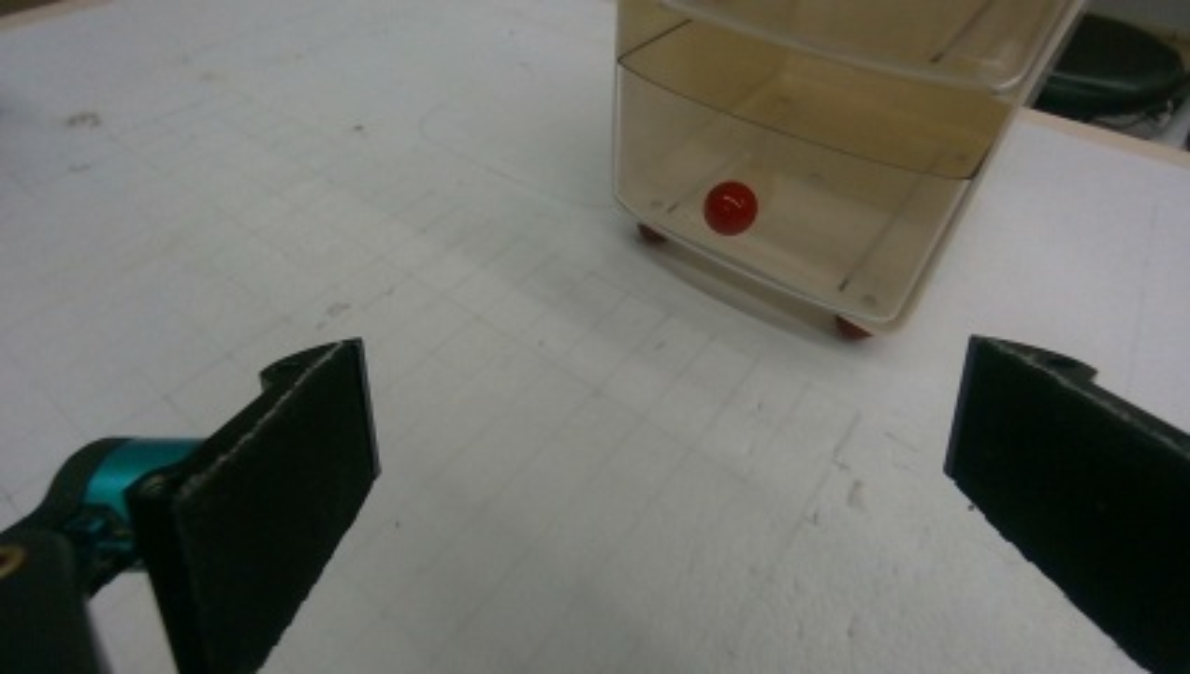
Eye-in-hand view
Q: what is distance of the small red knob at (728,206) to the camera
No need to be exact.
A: 8 in
